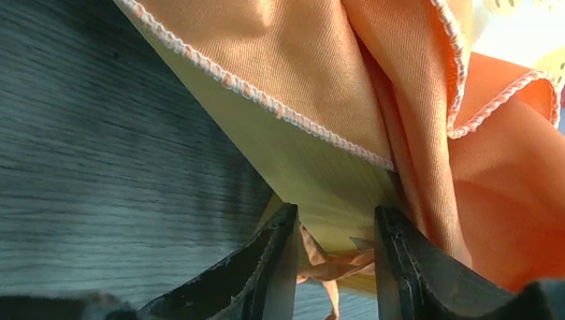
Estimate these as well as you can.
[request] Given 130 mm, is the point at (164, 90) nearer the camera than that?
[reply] No
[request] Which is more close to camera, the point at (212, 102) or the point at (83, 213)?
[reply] The point at (212, 102)
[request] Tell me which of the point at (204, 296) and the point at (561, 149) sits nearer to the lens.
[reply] The point at (204, 296)
